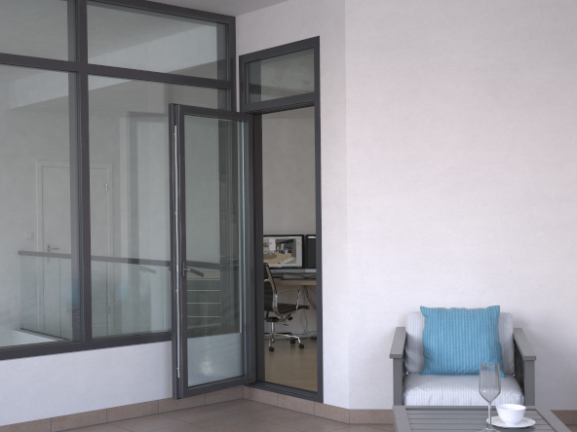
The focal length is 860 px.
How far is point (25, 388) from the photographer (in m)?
5.44

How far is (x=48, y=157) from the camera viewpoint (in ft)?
18.5

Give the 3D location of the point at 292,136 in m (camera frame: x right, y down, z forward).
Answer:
(0.05, -0.97, 10.56)

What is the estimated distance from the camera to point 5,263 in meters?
5.43

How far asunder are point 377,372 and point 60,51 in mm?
2953

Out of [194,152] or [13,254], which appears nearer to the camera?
[13,254]

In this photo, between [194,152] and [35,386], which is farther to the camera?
[194,152]

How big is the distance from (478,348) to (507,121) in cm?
152

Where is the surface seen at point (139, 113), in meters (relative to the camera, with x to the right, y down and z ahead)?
(-1.04, -0.72, 6.07)

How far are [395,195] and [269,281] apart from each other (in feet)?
13.5

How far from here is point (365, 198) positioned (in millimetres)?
5665

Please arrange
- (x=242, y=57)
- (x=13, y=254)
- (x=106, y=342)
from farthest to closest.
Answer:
(x=242, y=57)
(x=106, y=342)
(x=13, y=254)

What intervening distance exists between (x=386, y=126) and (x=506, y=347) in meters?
1.61

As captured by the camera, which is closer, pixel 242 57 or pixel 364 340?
pixel 364 340

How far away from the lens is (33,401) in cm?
547

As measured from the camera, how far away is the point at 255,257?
258 inches

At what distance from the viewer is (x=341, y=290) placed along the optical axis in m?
5.72

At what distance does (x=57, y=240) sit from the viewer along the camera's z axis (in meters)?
5.65

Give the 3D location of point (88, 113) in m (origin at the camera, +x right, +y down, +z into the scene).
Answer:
(-1.33, -0.68, 5.79)

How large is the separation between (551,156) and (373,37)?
1384mm

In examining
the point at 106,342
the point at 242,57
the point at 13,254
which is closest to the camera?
the point at 13,254

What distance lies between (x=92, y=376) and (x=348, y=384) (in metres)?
1.70

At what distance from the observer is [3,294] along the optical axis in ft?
17.8
